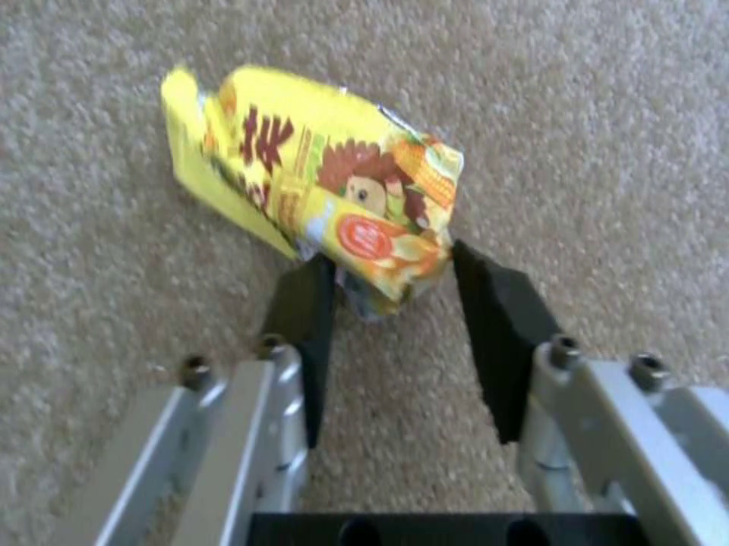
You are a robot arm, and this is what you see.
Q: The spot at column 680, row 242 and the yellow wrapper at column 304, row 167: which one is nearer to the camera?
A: The yellow wrapper at column 304, row 167 is closer.
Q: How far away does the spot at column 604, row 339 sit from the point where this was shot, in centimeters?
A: 15cm from the camera.
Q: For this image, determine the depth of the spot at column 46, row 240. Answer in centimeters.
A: It's about 13cm away.
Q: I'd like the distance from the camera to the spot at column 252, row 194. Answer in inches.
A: Looks like 5in.
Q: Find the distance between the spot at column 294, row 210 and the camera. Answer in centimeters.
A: Somewhere near 11cm.
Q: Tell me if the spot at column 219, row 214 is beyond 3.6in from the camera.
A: yep
